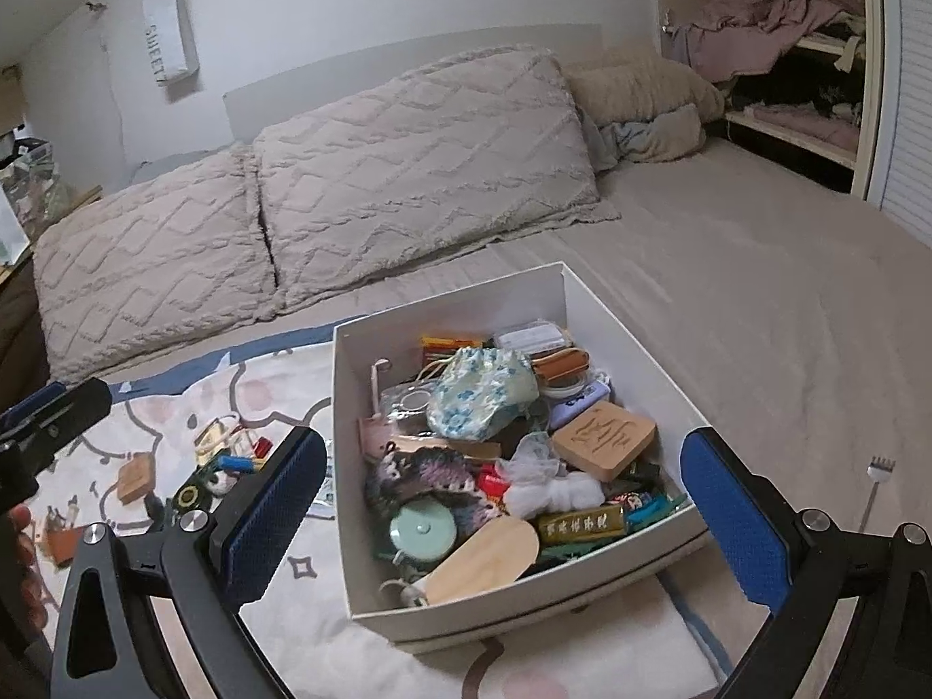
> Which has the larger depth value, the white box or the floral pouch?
The white box
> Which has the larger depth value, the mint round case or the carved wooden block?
The carved wooden block
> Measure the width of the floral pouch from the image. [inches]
About 3.6 inches
